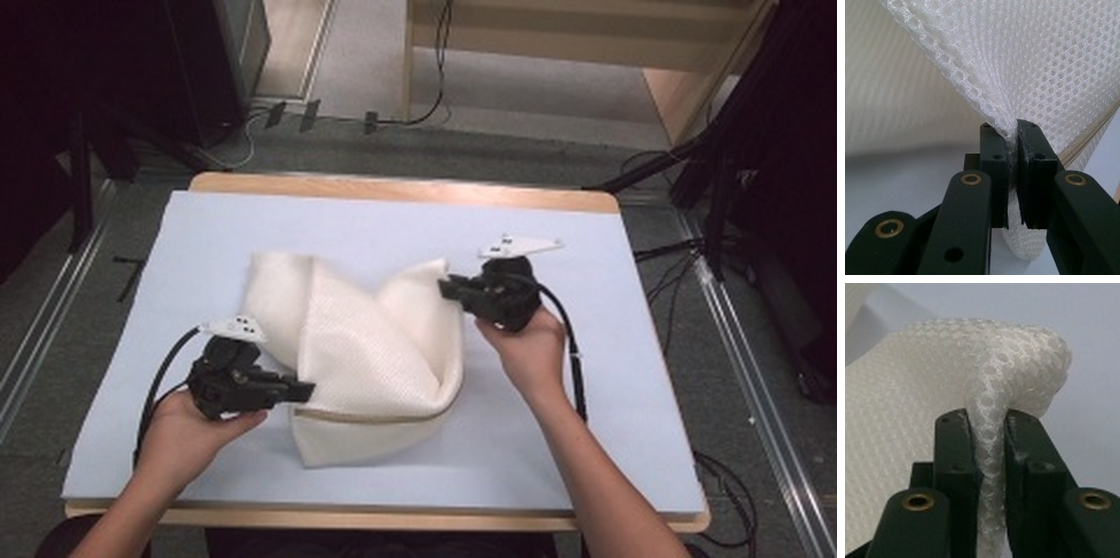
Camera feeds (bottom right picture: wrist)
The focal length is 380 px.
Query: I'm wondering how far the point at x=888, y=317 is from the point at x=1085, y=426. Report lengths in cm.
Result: Around 20.6 cm.
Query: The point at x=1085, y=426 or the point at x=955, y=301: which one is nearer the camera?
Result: The point at x=1085, y=426.
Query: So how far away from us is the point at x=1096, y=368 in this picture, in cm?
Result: Around 27.5 cm.
